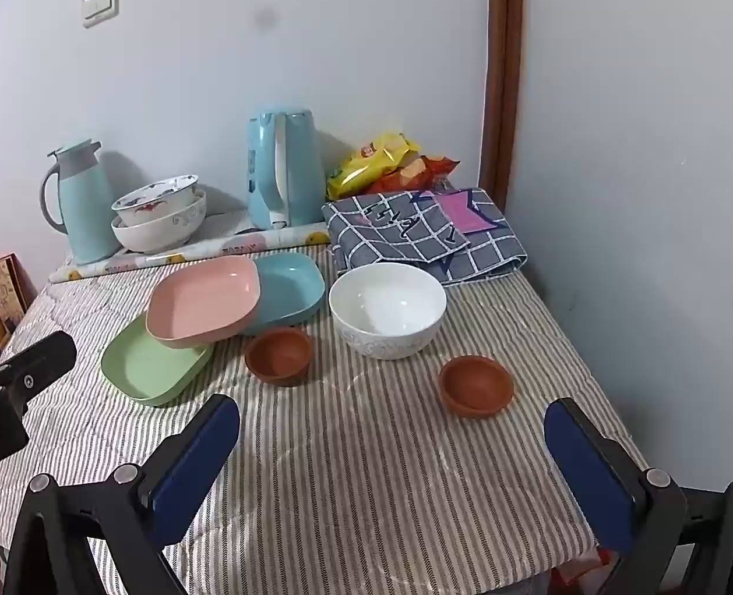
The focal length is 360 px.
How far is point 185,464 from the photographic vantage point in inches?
2.96

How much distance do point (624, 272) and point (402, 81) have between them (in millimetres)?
526

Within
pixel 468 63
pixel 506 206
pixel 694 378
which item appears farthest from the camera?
pixel 506 206

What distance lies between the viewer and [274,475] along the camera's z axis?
0.912ft

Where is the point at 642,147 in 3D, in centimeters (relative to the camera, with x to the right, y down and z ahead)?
(34.2, -19.0, 32.1)

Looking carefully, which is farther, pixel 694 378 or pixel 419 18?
pixel 419 18

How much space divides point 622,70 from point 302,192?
52.4cm

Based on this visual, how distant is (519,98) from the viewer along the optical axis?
1.919ft

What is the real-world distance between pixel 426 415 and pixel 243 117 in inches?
24.19

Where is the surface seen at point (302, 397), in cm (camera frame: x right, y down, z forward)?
(-6.4, 9.9, 34.4)

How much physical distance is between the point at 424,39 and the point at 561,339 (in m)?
0.59

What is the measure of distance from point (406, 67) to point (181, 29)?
453 mm

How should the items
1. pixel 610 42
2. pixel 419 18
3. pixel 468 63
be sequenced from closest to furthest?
pixel 610 42 → pixel 419 18 → pixel 468 63

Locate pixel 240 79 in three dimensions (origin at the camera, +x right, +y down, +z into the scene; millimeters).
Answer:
(-246, -409, 558)

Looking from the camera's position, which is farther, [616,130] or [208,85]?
[208,85]

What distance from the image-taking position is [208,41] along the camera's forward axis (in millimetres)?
499

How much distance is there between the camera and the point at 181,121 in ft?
1.91

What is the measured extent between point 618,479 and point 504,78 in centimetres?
74.0

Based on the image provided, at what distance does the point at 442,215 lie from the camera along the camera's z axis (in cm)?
51.9

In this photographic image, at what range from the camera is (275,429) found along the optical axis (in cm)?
31.3

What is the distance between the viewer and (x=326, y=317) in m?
0.44

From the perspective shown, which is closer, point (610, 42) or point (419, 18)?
point (610, 42)

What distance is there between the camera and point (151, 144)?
0.59 meters
